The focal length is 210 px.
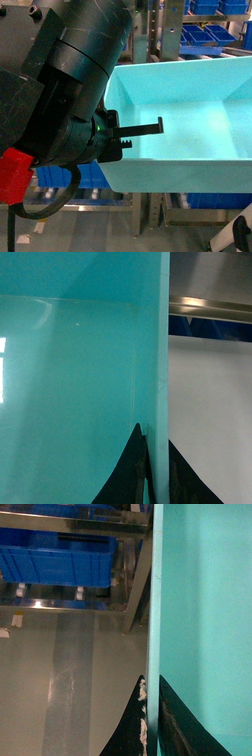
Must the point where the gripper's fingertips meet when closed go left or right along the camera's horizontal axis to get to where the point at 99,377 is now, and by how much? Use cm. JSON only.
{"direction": "left", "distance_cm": 3.2}

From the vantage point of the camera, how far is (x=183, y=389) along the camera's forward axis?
333 millimetres

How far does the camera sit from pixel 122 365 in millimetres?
178

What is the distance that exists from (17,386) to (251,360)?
1.235 feet

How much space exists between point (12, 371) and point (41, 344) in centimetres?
3.3

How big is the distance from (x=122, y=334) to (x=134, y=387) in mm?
50

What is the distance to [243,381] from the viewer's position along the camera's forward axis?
35.5 centimetres

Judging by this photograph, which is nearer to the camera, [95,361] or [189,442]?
[95,361]

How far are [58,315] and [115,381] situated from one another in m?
0.079

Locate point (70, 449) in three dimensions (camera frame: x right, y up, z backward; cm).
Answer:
(-4.2, -5.4, -15.6)

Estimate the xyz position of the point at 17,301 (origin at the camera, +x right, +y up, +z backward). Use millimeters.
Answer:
(-98, 69, -190)

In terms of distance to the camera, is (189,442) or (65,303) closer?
(65,303)

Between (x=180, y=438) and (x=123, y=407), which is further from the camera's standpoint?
(x=180, y=438)

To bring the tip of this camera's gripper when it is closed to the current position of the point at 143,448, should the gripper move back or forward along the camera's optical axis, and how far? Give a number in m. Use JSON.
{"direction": "back", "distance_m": 0.023}

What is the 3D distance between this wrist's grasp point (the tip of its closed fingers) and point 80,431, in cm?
7.7

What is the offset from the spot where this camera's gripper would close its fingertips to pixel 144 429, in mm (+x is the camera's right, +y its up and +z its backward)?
(-2, 2, 8)

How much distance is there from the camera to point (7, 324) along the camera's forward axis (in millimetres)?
183

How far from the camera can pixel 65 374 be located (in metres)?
0.174

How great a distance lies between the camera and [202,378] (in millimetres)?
347

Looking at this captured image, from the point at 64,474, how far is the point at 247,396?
31.3 centimetres

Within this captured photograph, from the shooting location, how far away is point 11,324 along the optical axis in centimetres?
18.4

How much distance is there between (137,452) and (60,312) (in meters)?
0.156

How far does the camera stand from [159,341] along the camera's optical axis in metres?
0.079

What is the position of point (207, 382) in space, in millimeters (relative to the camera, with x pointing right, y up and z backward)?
(134, -7, -345)

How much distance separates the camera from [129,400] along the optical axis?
0.171m
